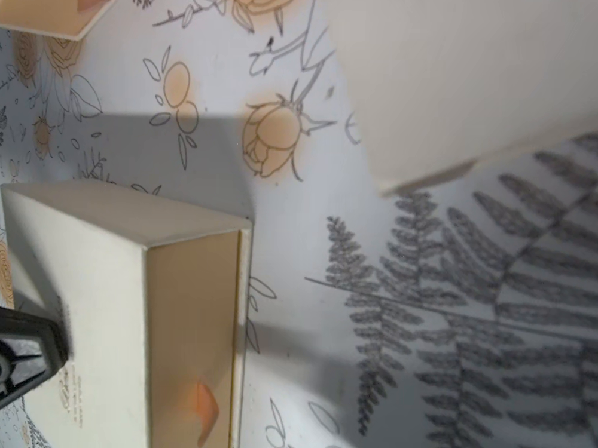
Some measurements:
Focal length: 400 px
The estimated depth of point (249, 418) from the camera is 12 centimetres.
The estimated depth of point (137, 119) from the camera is 13 centimetres.
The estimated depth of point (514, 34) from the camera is 4 centimetres.
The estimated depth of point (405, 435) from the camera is 9 centimetres.
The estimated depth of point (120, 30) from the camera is 13 centimetres.
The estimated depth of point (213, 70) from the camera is 11 centimetres.
